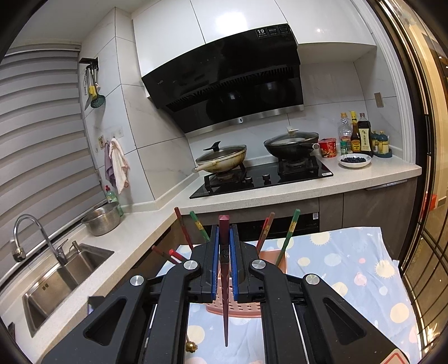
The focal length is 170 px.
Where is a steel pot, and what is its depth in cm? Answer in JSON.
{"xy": [220, 160], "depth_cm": 92.9}
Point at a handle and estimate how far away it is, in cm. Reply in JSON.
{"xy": [369, 188], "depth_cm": 56.8}
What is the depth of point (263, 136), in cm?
118.5
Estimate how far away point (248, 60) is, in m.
0.705
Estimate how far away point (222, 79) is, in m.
0.804
